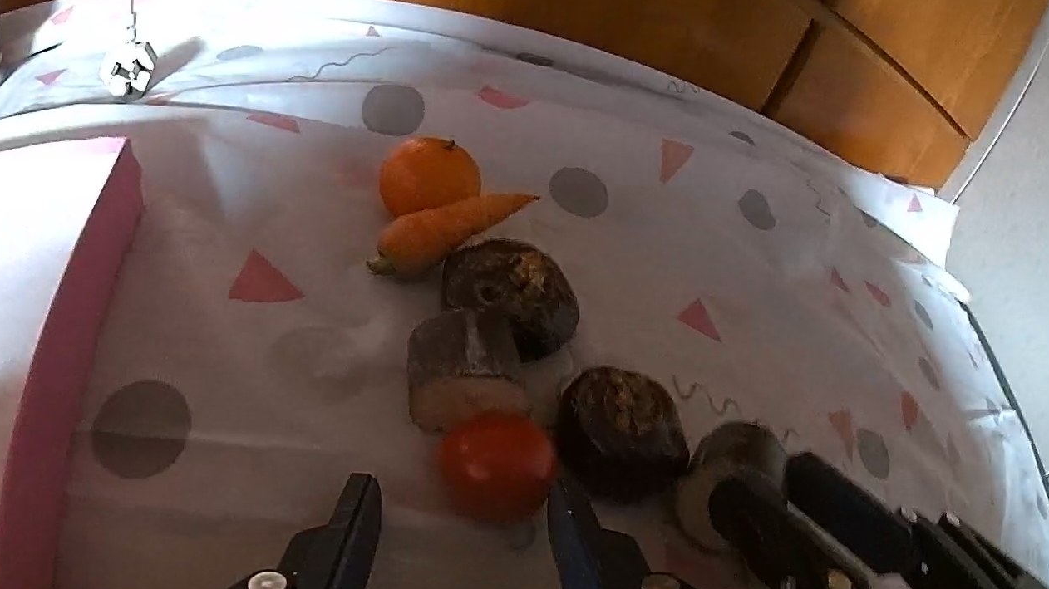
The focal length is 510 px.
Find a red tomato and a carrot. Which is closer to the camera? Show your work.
Red tomato: at (498, 461), depth ~ 12.1 cm
Carrot: at (415, 243), depth ~ 16.6 cm
Comparison: 12.1 < 16.6
Answer: red tomato
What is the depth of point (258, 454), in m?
0.122
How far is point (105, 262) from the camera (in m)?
0.132
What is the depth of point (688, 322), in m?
0.207
